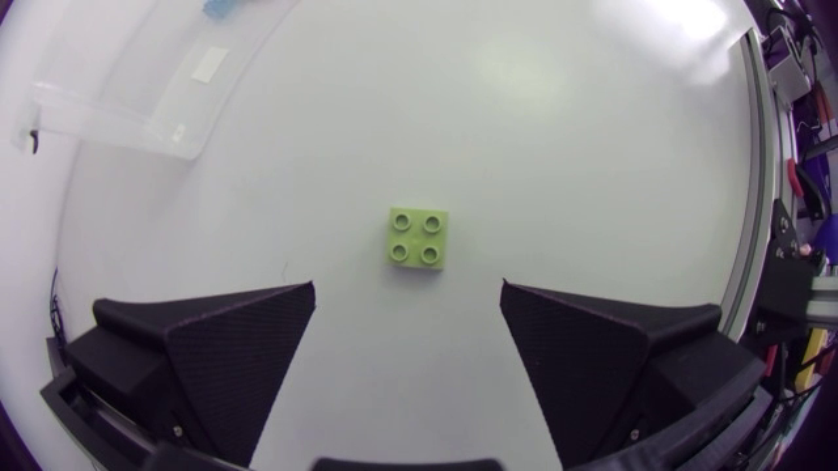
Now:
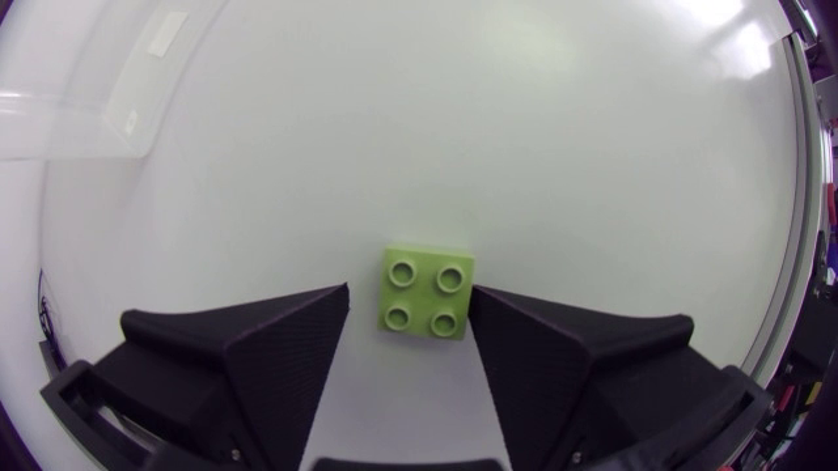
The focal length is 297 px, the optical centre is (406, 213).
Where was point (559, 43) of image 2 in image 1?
[501, 75]
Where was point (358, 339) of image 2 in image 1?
[361, 283]
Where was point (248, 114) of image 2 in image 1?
[286, 129]
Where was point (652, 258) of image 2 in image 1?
[582, 220]
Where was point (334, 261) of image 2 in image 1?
[347, 225]
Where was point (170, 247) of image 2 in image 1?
[215, 228]
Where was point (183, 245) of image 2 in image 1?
[228, 224]
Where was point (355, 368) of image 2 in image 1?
[359, 307]
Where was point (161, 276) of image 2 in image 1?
[203, 252]
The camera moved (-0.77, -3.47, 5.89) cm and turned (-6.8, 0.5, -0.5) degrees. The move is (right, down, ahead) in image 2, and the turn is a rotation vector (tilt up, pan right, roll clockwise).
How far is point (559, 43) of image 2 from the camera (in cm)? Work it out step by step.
Same point in image 1: (501, 75)
Lens distortion: too large to triangulate
Estimated depth ≈ 10.8 cm
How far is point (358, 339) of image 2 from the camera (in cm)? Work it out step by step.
Same point in image 1: (361, 283)
Lens distortion: too large to triangulate
Estimated depth ≈ 12.2 cm
